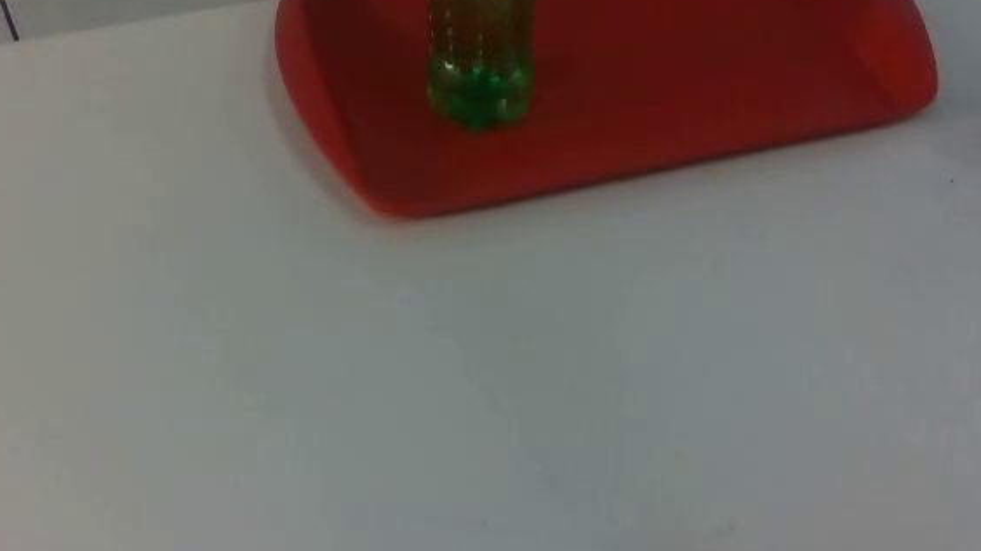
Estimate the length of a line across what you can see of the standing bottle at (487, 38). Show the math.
Actual span: about 5.8 cm
Opposite edges: (428, 38), (533, 38)
Apparent span = 533 - 428 = 105 px
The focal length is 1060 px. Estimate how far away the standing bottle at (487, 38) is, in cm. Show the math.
Distance = focal length * actual span / apparent span = 1060 * 5.8 / 105 = 58.6 cm
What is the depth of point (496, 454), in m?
0.48
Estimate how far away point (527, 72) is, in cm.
61.8
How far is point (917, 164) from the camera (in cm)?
60.2
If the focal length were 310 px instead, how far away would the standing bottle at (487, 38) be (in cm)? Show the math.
Distance = focal length * actual span / apparent span = 310 * 5.8 / 105 = 17.1 cm
